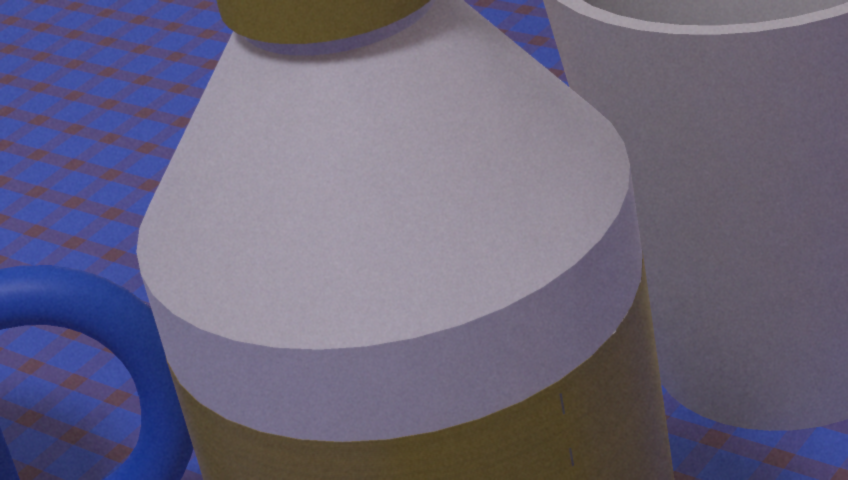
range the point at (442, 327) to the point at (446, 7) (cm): 4
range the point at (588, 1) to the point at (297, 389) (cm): 14
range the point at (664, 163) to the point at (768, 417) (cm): 6
